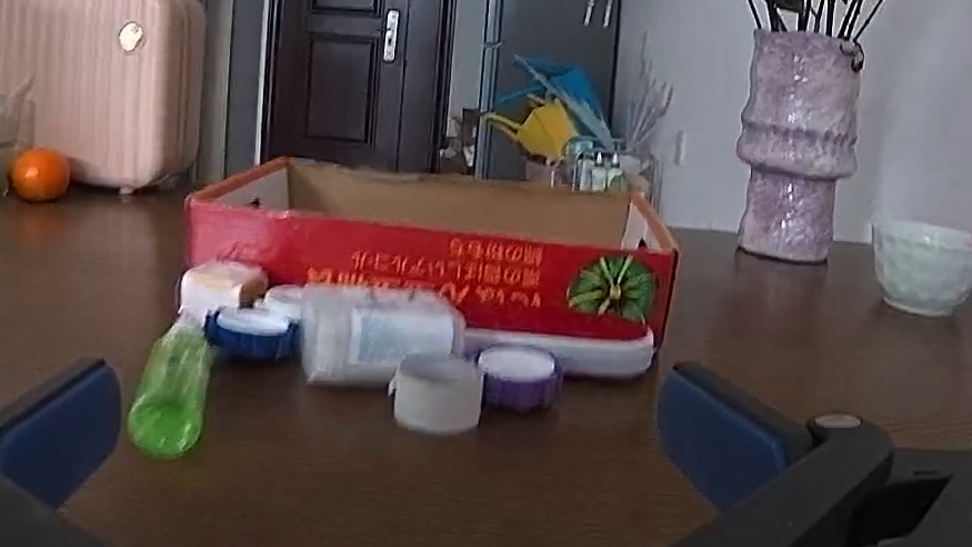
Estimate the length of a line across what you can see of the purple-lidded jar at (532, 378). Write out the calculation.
Real size ≈ 4.2 cm
Edges: (483, 378), (561, 378)
Size in the image = 561 - 483 = 78 px
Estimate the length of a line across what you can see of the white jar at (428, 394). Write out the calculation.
Real size ≈ 4.4 cm
Edges: (393, 394), (483, 394)
Size in the image = 483 - 393 = 90 px
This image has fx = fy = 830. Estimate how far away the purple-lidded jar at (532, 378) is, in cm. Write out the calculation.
Distance = focal length · real size / size in the image = 830 · 4.2 / 78 = 44.7 cm
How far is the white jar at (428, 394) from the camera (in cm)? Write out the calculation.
Distance = focal length · real size / size in the image = 830 · 4.4 / 90 = 40.6 cm
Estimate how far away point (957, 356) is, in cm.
51.0
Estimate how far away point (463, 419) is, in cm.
39.6
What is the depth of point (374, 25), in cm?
516.7
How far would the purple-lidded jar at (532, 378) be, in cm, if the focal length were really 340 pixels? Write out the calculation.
Distance = focal length · real size / size in the image = 340 · 4.2 / 78 = 18.3 cm
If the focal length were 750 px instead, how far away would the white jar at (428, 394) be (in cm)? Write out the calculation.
Distance = focal length · real size / size in the image = 750 · 4.4 / 90 = 36.7 cm
